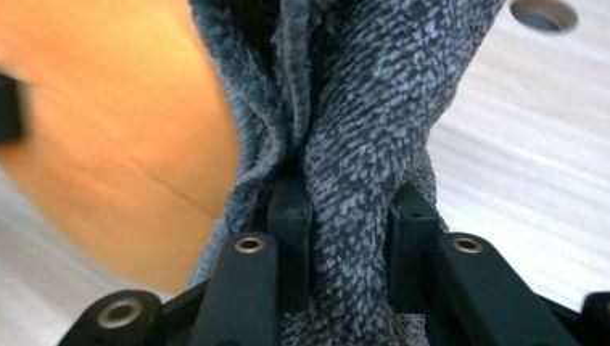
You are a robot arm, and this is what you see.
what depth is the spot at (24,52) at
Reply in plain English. 8.5 cm or so.
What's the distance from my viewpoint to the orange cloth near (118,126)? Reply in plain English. Roughly 10.4 cm.
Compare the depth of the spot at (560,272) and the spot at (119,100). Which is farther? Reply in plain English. the spot at (560,272)
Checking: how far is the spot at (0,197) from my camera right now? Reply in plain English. The camera is 19.6 cm from the spot at (0,197).
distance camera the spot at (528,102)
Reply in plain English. 22.5 cm or so.
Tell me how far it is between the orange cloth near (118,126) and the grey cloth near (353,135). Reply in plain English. 7.3 cm
